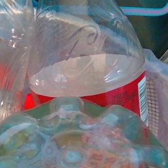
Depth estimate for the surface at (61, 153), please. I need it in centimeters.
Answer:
6.5
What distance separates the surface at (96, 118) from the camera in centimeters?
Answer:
7.7
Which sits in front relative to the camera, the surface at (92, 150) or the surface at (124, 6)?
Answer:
surface at (92, 150)
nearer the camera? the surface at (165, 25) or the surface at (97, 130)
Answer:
surface at (97, 130)
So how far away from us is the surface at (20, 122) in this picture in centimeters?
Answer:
7.5
